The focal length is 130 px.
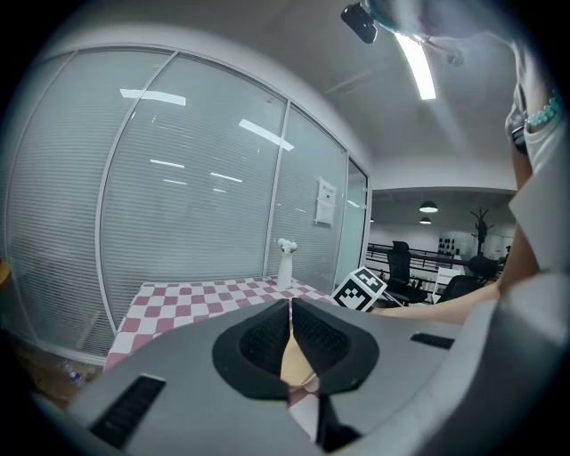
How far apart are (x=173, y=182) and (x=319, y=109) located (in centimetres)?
169.1

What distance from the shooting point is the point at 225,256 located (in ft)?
2.719

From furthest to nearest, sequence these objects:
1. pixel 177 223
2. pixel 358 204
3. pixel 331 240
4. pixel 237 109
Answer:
pixel 358 204 → pixel 331 240 → pixel 237 109 → pixel 177 223

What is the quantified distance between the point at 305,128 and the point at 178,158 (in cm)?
117.3

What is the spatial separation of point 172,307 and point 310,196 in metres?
1.286

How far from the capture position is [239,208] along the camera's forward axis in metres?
0.864

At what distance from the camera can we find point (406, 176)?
1829mm

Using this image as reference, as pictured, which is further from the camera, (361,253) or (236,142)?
(361,253)

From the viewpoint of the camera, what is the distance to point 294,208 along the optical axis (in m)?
1.156

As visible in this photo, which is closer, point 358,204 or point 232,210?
point 232,210

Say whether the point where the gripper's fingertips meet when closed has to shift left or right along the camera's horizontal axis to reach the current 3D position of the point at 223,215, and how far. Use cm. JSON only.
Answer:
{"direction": "left", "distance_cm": 40.6}

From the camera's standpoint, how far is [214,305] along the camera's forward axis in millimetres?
521

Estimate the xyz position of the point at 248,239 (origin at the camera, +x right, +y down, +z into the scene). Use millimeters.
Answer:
(-270, 67, 919)

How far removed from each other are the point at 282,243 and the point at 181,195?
2.208 ft

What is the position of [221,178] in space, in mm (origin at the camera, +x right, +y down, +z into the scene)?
(-413, -324, 773)

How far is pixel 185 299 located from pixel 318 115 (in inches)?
79.05

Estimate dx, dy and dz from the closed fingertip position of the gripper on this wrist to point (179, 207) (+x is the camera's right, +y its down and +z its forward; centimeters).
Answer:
(-61.5, -18.1, 52.9)

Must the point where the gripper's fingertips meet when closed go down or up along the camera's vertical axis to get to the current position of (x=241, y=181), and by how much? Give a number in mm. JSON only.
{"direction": "up", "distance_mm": 382}

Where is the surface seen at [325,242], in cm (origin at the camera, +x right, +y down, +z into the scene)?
(44.0, 14.9, 148.0)

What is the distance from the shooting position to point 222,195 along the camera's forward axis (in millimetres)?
788

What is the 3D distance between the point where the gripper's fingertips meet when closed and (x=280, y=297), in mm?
674

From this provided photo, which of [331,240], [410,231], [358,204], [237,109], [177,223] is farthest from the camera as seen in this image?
[410,231]

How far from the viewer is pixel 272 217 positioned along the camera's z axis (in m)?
1.008

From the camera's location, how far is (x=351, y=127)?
1.741 metres

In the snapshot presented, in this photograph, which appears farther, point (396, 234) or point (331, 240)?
point (396, 234)

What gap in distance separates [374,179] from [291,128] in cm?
206.1

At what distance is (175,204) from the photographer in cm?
62.3
